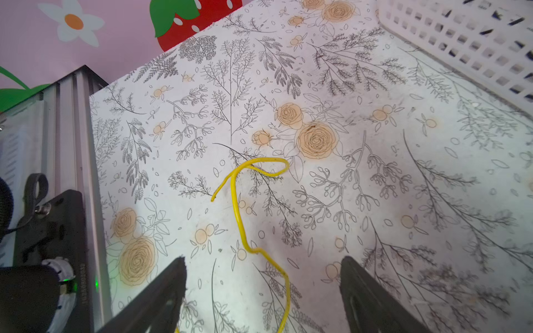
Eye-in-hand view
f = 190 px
Input: Given the wrist camera frame, should the end effector be moved up or down to point directly at the white basket near (476, 33)? Reply in plain English.
Output: Should be up.
Input: what's the side-to-side gap from the fingers to the white basket near (476, 33)
In centimeters, please. Reply in plain English.
Output: Something like 16.7 cm right.
